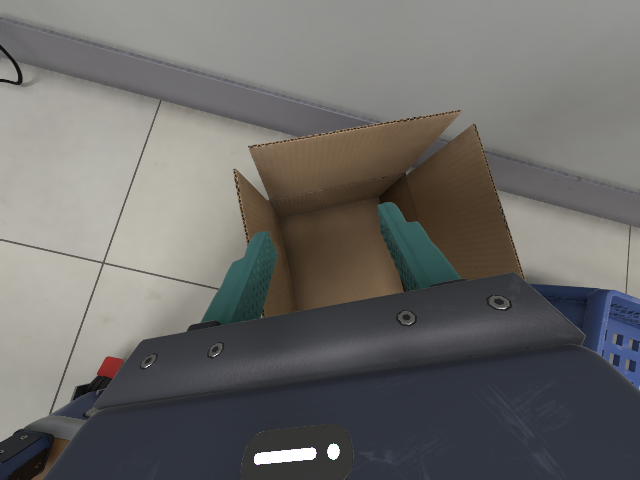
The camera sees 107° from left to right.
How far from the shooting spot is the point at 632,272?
594 millimetres

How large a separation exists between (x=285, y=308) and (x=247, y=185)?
0.166 m

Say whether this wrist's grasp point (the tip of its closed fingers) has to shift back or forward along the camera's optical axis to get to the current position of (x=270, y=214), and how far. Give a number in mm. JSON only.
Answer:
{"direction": "forward", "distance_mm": 217}

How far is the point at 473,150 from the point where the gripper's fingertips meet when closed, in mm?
238

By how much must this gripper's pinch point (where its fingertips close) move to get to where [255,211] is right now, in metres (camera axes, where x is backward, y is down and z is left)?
(-0.129, -0.028, 0.079)

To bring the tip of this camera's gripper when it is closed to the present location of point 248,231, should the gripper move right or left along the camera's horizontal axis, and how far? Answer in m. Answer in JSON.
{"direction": "left", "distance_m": 0.075}

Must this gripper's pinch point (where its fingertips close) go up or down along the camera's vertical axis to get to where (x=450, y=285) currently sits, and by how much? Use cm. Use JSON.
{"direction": "down", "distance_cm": 1.8}

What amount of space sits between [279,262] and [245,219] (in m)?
0.126

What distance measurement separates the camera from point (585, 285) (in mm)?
579

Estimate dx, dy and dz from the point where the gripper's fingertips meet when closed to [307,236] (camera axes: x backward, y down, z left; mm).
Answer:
(-379, -2, 31)

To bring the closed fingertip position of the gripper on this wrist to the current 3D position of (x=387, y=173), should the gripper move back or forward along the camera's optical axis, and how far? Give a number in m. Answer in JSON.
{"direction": "forward", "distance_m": 0.244}

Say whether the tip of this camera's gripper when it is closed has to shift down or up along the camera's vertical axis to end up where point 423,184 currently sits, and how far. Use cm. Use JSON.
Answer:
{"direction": "up", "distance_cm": 8.2}

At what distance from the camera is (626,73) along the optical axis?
0.275m

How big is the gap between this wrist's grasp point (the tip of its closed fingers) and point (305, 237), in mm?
380

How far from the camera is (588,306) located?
41.5 centimetres

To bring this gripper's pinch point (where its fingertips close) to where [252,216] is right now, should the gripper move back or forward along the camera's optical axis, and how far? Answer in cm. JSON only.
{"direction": "forward", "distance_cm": 11.2}

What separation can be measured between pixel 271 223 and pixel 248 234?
124 millimetres

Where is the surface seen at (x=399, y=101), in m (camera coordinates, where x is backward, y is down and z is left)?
(-0.394, -0.231, -0.133)

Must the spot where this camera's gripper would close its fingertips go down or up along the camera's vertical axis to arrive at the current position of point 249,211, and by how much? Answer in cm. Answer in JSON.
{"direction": "up", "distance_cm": 2.5}

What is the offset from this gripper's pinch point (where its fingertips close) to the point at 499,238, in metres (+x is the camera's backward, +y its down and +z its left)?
(-0.117, 0.004, -0.202)
